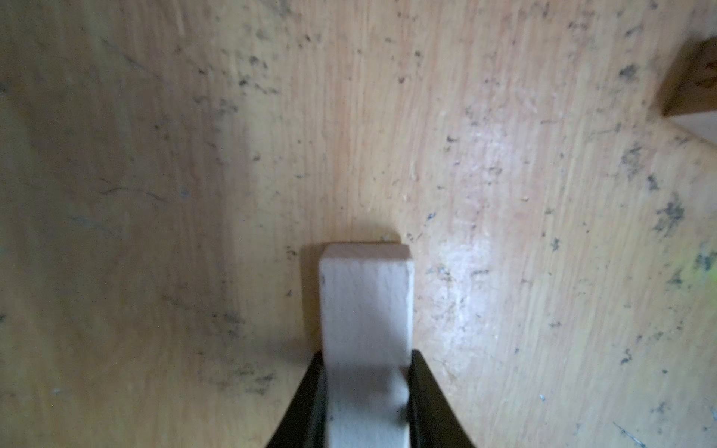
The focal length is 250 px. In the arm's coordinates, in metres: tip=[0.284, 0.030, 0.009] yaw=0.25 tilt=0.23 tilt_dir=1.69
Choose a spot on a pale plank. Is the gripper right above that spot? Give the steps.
Pale plank: at (366, 302)
Spot straight below the gripper: (363, 364)
Gap right in the image ≈ 0.000 m
Gap up in the image ≈ 0.031 m
Image right, in the arm's axes = (cos(yaw), sin(yaw)) = (cos(0.25), sin(0.25)) = (0.969, 0.247)
Image up, in the arm's axes = (-sin(yaw), cos(yaw)) = (-0.247, 0.969)
Move = gap right * image right + gap up * image up = 0.000 * (0.969, 0.247) + 0.031 * (-0.247, 0.969) = (-0.008, 0.030) m
New position = tip + move = (0.284, 0.030) + (-0.008, 0.030) = (0.276, 0.060) m
Distance to move = sqrt((-0.008)^2 + 0.030^2) = 0.031 m
Lined up (within 0.02 m)? 0.031 >= 0.02, so no
